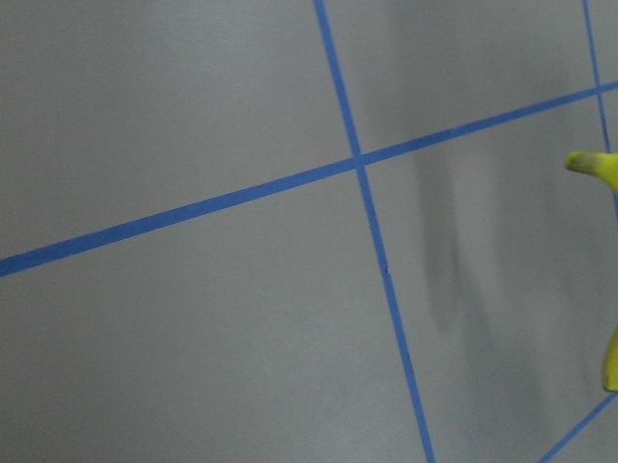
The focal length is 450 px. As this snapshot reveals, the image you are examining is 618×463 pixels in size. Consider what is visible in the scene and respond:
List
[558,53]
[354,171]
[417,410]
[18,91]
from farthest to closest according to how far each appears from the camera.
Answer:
1. [558,53]
2. [417,410]
3. [354,171]
4. [18,91]

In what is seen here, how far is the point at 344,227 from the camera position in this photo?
1.253 ft

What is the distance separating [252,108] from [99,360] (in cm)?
20.8

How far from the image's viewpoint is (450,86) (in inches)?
17.06

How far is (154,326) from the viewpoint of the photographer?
1.025 ft

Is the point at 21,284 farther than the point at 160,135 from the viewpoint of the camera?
No

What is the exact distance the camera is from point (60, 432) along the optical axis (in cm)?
28.7

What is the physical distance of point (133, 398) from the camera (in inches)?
12.09

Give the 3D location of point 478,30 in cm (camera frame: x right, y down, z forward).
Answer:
(17.0, -20.4, 44.9)

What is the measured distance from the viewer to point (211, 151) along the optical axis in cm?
32.8

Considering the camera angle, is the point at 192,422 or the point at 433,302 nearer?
the point at 192,422

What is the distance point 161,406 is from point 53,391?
7.0 centimetres

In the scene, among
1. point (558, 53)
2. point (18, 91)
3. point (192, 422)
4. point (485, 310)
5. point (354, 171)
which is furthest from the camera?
point (558, 53)

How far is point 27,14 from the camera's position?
27.2 centimetres

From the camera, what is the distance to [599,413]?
1.861 ft

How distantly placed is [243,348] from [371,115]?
0.224 meters

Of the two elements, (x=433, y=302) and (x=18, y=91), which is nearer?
(x=18, y=91)

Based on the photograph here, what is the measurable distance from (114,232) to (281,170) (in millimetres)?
131

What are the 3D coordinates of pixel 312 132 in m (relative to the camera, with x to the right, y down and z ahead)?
(0.003, -0.082, 0.365)

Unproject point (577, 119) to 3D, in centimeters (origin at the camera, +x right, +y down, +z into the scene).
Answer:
(31.8, -13.6, 52.9)

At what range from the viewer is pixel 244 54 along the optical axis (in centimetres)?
33.6

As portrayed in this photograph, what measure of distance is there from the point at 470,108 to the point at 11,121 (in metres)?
0.389

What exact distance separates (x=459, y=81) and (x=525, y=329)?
0.278 m
